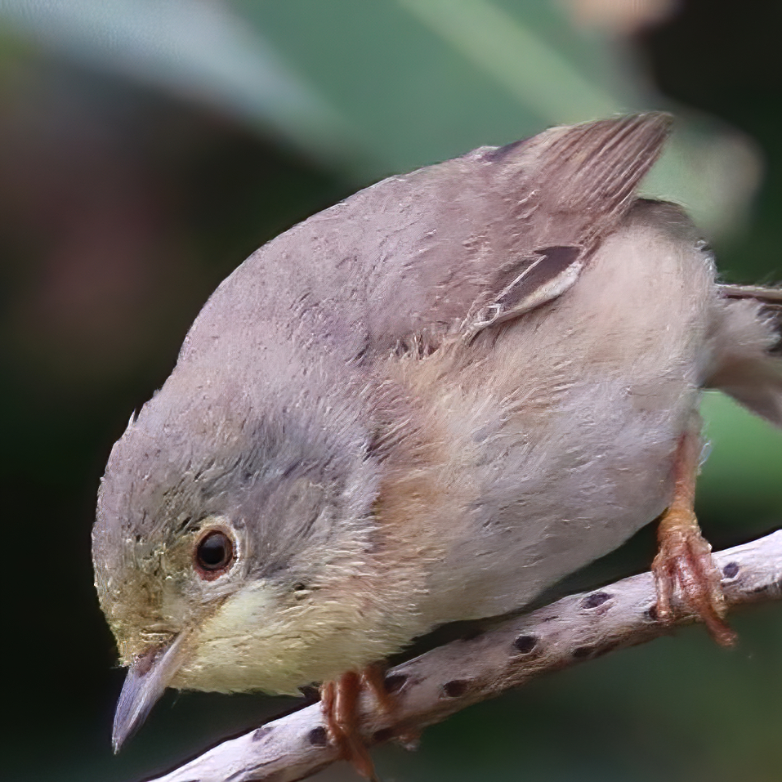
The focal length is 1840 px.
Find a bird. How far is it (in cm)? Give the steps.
Location: (428, 422)
Edges: (109, 617), (710, 254)
Apparent size = sqrt((710 - 109)**2 + (617 - 254)**2) = 702 px
Physical size ~ 6.9 cm
Depth = focal length * physical size / apparent size = 1840 * 6.9 / 702 = 18.1 cm
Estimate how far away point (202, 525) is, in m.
0.17
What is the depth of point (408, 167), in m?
0.21
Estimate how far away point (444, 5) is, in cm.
20.9
